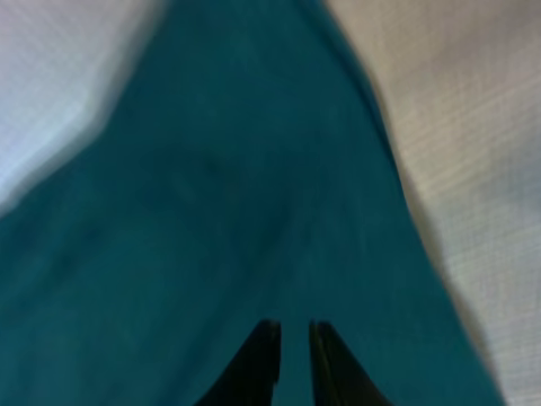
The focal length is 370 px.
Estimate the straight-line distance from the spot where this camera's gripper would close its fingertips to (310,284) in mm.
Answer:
97

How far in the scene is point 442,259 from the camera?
6.39 inches

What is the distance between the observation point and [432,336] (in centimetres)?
17.0

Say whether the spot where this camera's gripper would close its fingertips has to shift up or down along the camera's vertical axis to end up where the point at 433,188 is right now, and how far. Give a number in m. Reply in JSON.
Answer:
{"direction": "up", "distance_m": 0.041}

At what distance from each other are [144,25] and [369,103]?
0.132 metres

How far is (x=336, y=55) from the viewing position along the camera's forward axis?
16.6 centimetres

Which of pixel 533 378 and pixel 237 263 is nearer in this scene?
pixel 533 378

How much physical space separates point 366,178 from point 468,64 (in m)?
0.063

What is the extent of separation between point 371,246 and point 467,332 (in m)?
0.059

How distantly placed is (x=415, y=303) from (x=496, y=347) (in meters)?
0.040

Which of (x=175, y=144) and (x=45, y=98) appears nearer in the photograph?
(x=175, y=144)

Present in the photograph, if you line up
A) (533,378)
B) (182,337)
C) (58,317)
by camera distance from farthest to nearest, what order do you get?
(58,317)
(182,337)
(533,378)

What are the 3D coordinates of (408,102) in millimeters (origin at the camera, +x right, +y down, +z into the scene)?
(61, -44, 157)

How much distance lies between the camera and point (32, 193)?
0.266m

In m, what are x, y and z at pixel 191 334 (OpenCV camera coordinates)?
(-0.048, 0.081, 0.228)

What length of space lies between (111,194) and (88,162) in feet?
0.084

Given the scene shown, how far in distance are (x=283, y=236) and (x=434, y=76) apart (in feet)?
0.341

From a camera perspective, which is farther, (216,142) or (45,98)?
(45,98)

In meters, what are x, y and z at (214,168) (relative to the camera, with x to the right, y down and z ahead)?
(-0.030, -0.019, 0.202)

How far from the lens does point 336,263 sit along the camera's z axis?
0.183 meters

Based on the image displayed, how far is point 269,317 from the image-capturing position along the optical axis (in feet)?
0.668

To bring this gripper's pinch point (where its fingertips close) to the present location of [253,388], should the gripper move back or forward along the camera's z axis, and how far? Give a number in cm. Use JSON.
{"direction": "back", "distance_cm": 3.5}

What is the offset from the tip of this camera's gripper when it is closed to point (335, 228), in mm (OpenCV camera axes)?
(26, -22, 86)

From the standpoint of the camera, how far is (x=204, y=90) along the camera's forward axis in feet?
0.646

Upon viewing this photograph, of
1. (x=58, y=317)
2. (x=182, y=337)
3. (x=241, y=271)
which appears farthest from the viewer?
(x=58, y=317)

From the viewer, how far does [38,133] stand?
25.3 centimetres

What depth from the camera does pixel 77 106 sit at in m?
0.235
